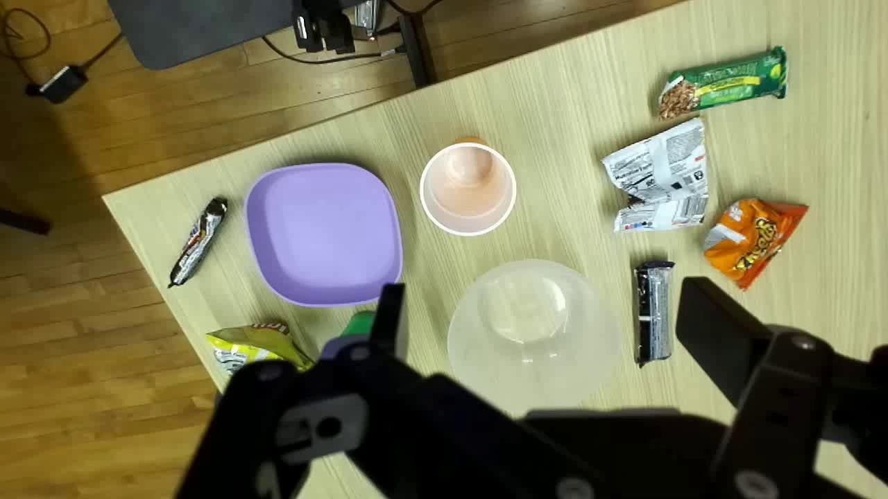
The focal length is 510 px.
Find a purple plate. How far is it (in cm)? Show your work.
Position in the image: (322, 217)
Endpoints: (251, 242), (398, 228)
Size in pixels = √((398 − 251)² + (242 − 228)²) = 148 px
Real size ≈ 18.1 cm
Depth = focal length × real size / size in pixels = 510 × 18.1 / 148 = 62.4 cm
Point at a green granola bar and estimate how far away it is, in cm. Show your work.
Position in the image: (710, 85)
Endpoints: (661, 94), (786, 70)
Size in pixels = √((786 − 661)² + (94 − 70)²) = 127 px
Real size ≈ 12.6 cm
Depth = focal length × real size / size in pixels = 510 × 12.6 / 127 = 50.6 cm
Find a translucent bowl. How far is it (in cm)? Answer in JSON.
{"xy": [531, 335], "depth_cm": 68.3}
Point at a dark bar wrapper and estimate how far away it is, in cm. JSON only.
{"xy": [205, 227], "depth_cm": 61.1}
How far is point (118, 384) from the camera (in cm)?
166.5
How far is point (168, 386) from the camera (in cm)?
165.9
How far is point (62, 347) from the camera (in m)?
1.614
